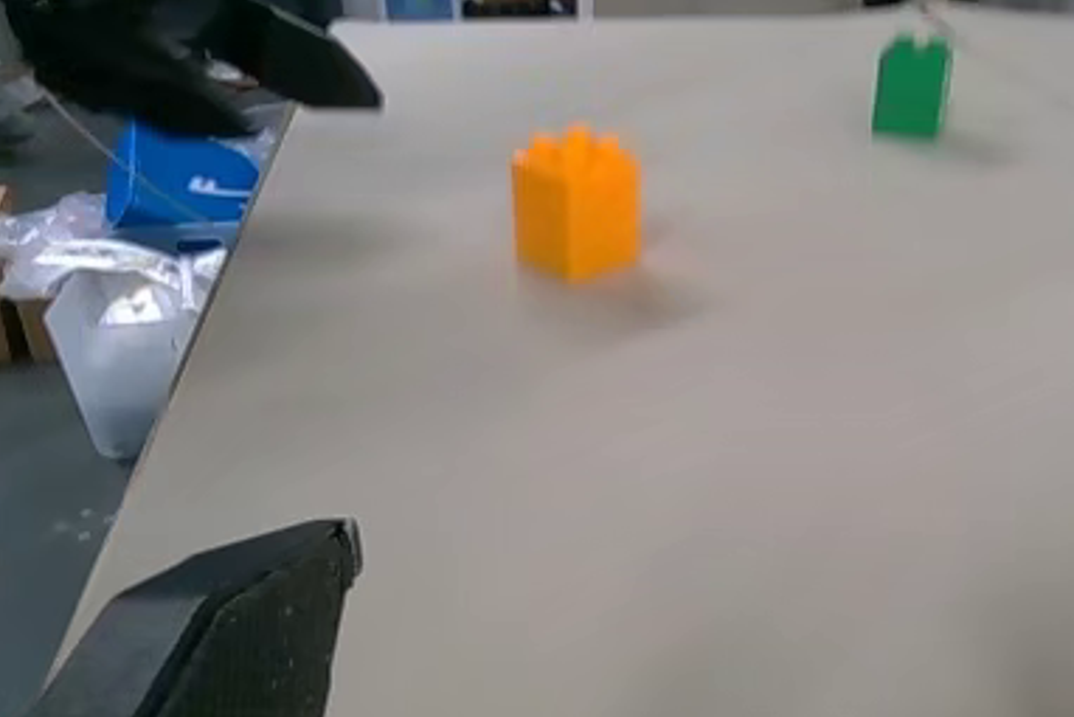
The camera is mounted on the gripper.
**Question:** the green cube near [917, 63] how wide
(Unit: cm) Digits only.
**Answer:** 3.3

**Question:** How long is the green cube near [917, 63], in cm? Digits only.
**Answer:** 4.6

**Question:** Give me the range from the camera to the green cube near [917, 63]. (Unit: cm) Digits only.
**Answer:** 51.5

